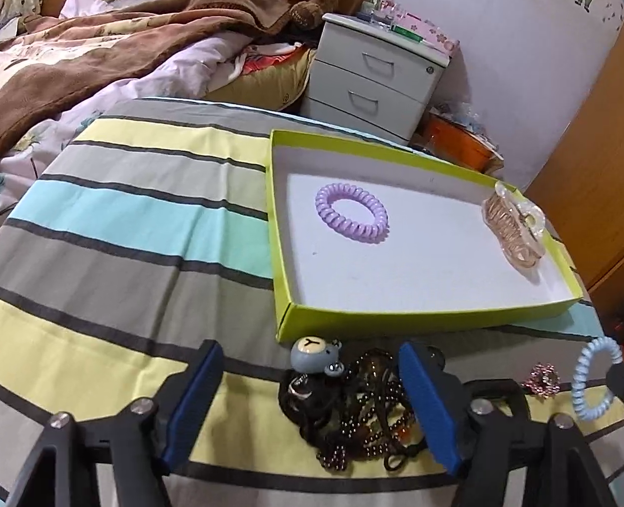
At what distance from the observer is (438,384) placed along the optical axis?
0.271ft

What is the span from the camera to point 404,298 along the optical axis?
7.17 inches

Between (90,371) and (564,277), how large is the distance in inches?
14.58

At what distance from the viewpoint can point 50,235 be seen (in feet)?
0.469

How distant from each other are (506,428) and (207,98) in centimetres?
73.5

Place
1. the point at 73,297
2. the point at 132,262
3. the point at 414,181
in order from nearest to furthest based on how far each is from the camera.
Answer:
the point at 73,297
the point at 132,262
the point at 414,181

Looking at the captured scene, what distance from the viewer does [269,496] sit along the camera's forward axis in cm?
9.7

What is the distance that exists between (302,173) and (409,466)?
211 millimetres

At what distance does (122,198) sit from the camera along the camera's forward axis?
0.177 m

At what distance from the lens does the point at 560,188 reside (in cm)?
86.3

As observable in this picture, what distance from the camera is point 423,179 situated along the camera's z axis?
268mm

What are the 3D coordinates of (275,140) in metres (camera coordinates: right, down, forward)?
(-0.027, -0.084, 0.217)

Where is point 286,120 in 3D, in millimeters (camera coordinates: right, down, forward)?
(-26, -137, 297)

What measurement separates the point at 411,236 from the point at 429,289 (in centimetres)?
4.6

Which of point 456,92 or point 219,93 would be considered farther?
point 456,92

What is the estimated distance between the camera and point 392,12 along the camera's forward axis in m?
0.881

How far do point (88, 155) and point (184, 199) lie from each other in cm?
11.1

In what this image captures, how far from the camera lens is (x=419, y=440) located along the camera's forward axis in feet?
0.418

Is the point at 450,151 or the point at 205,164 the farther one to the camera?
the point at 450,151

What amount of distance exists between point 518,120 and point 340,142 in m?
1.305

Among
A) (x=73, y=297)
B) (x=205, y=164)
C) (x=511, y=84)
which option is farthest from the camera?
(x=511, y=84)

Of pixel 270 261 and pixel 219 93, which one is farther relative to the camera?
pixel 219 93

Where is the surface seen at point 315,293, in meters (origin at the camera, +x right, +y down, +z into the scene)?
(0.002, 0.022, 0.167)
